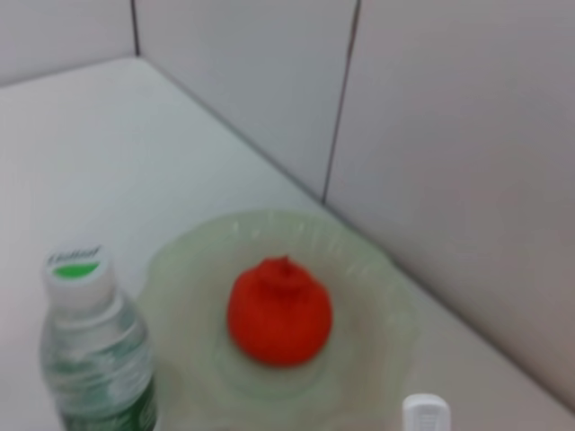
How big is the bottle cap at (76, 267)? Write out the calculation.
Real size ≈ 3.2 cm
Opposite edges: (72, 246), (85, 308)
Size in the image = √((85 − 72)² + (308 − 246)²) = 63 px
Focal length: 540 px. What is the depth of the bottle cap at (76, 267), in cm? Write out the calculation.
Depth = focal length × real size / size in the image = 540 × 3.2 / 63 = 27.4 cm
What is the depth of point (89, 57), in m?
0.764
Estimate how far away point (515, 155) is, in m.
0.381
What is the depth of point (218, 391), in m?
0.412
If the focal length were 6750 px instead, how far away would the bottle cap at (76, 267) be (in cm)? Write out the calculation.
Depth = focal length × real size / size in the image = 6750 × 3.2 / 63 = 342.9 cm
